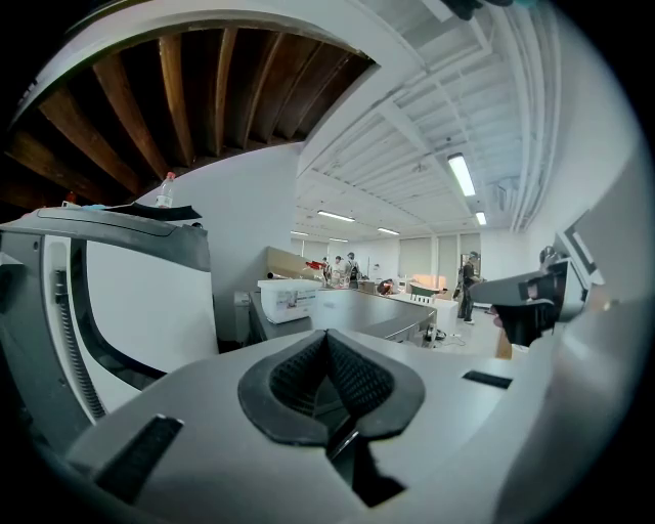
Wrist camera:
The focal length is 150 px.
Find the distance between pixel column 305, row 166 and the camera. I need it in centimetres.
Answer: 202.8 cm
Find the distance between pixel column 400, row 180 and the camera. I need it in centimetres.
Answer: 252.8 cm
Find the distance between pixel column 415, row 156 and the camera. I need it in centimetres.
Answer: 180.4 cm
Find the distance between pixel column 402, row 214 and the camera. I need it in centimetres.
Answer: 390.8 cm
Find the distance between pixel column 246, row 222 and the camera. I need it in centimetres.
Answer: 144.1 cm
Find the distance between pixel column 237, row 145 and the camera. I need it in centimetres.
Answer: 119.1 cm
